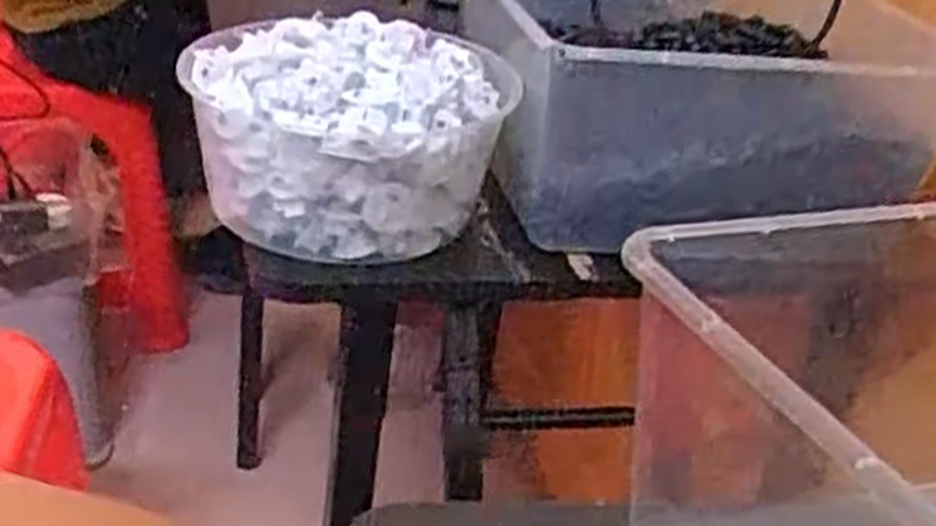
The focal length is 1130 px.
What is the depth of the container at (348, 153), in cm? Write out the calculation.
Opposite edges: (180, 84), (522, 84)
True span ~ 23.5 cm
Apparent span = 522 - 180 = 342 px
Distance from the camera = focal length * true span / apparent span = 1130 * 23.5 / 342 = 77.6 cm
